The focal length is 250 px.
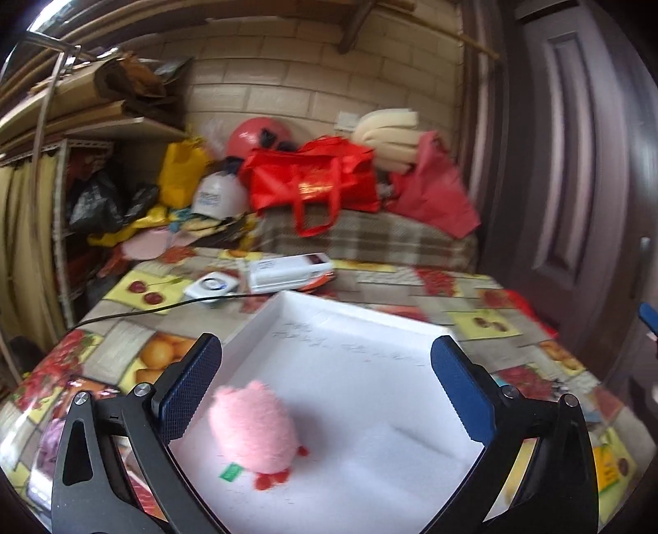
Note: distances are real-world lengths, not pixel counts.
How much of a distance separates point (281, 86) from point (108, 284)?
1.025m

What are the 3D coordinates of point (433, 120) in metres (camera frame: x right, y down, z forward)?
(0.512, -0.706, 0.974)

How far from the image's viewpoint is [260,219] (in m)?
0.727

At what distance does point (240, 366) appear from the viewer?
251 millimetres

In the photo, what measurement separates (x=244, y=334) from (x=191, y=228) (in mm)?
619

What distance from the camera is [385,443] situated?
0.181 m

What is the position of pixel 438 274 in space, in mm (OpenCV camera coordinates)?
(298, 14, 622)

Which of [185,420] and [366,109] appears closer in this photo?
[185,420]

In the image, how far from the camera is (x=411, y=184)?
74.7 centimetres

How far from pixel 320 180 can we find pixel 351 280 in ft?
1.047

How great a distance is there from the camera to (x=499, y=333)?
402 mm

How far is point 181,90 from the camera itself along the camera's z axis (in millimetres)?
779

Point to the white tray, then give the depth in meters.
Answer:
[350, 329], 0.350 meters

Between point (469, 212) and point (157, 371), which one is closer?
point (157, 371)

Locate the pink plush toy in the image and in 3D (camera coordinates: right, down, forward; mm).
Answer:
[255, 429], at (-47, 109, 141)

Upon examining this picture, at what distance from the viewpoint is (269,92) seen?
86.7 cm

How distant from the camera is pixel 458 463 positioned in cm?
15.5

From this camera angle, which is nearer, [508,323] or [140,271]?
[140,271]

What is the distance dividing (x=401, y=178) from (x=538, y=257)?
60.8 centimetres
